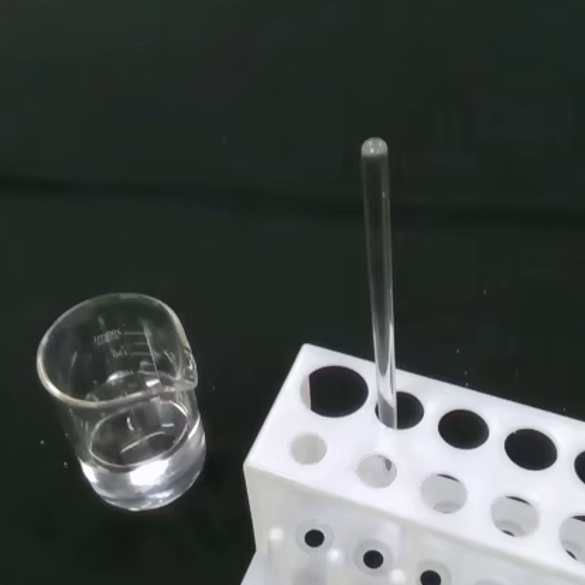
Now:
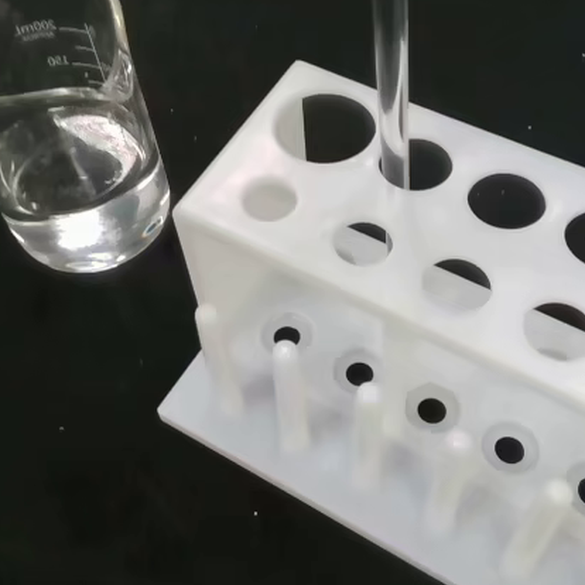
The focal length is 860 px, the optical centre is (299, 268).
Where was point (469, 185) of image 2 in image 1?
[437, 421]
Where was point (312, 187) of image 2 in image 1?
[335, 435]
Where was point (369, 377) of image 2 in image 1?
[381, 561]
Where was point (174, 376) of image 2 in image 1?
[235, 583]
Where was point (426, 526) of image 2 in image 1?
out of view
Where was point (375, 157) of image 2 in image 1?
[372, 409]
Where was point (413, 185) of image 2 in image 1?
[399, 426]
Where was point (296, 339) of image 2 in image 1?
[321, 539]
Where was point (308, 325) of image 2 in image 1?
[329, 527]
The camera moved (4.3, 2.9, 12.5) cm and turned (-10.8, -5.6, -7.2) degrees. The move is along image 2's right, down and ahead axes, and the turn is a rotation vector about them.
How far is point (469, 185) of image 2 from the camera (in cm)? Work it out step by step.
Match in image 1: (437, 421)
Lens distortion: small
With the camera's turn undone = (437, 421) rotated by (10.8, 5.6, 7.2) degrees = (511, 280)
Shift in y = 280 - 185 = 95 px
Pixels from centre = 280 - 268 = 12 px
Depth = (focal length * move down - pixels from centre * move ahead) / shift = (860 * 2.9 - 12 * 12.5) / 95 = (2494 - 150) / 95 = 2344 / 95 = 24.7 cm
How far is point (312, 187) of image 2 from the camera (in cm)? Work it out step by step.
Match in image 1: (335, 435)
Lens distortion: small
With the camera's turn undone = (335, 435) rotated by (10.8, 5.6, 7.2) degrees = (407, 280)
Shift in x = 407 - 312 = 95 px
Pixels from centre = 407 - 299 = 108 px
Depth = (focal length * move right - pixels from centre * move ahead) / shift = (860 * 4.3 - 108 * 12.5) / 95 = (3698 - 1350) / 95 = 2348 / 95 = 24.7 cm
